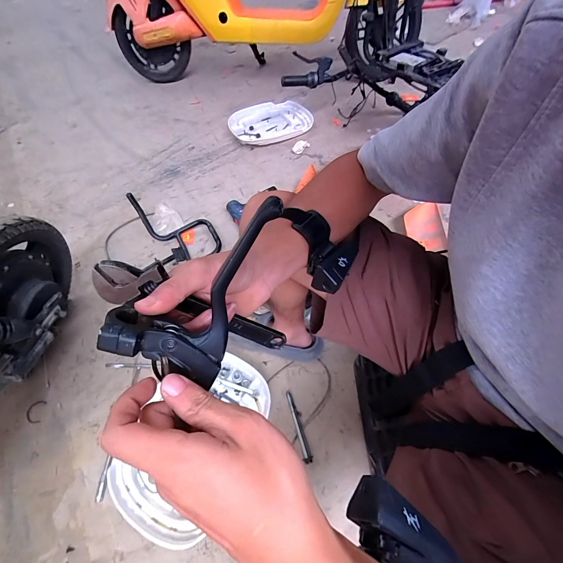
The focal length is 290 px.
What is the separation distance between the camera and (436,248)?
2.997ft

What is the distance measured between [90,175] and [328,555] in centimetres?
138.4

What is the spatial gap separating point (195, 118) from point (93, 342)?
1.115m

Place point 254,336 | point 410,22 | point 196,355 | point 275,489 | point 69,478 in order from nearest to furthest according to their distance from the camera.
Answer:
point 275,489 < point 196,355 < point 254,336 < point 69,478 < point 410,22

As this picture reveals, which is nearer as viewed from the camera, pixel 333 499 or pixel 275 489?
pixel 275 489

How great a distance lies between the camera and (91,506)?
575 millimetres

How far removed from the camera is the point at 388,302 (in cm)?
40.1

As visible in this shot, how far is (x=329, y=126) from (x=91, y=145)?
1.047 meters

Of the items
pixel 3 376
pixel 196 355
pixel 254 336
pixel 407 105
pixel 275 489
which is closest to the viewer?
pixel 275 489

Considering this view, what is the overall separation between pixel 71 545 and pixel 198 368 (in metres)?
0.655

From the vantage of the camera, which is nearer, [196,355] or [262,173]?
[196,355]

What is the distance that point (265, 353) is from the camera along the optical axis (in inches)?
29.16

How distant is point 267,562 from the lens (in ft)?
0.474

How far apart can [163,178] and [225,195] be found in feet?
0.903

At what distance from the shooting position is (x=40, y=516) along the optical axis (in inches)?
22.39

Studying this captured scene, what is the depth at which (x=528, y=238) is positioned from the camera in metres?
0.236

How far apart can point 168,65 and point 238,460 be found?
6.308 ft

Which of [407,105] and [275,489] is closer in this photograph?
[275,489]

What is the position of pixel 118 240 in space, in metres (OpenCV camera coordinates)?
(-0.532, -0.131, 0.925)

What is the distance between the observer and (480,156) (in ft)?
0.785

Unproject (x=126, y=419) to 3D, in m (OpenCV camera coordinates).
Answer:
(-0.088, 0.078, 0.161)

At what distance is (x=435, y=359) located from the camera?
1.265 ft

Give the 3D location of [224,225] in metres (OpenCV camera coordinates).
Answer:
(-0.198, -0.190, 0.987)
